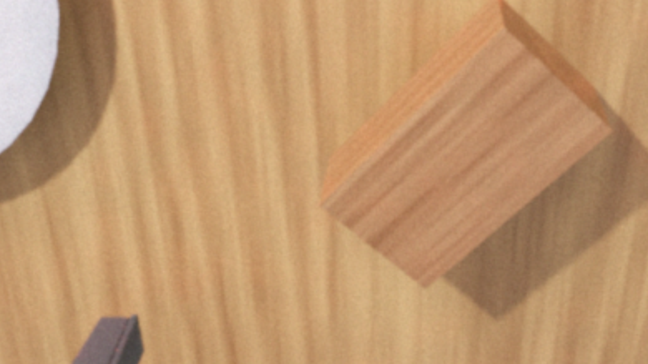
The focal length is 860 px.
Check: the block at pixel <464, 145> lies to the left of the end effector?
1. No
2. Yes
1.
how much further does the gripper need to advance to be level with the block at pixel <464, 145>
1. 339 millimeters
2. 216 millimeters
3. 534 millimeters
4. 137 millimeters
4.
